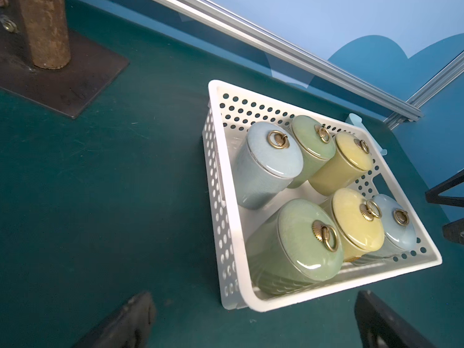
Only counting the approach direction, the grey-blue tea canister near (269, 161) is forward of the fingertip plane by 6 inches.
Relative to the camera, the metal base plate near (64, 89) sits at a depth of 10 inches.
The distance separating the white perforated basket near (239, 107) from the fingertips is 10 inches.
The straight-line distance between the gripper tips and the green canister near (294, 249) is 4 inches.
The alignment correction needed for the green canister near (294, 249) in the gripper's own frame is 1 inch to the right and 2 inches down.
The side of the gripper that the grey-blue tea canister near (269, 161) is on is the right.
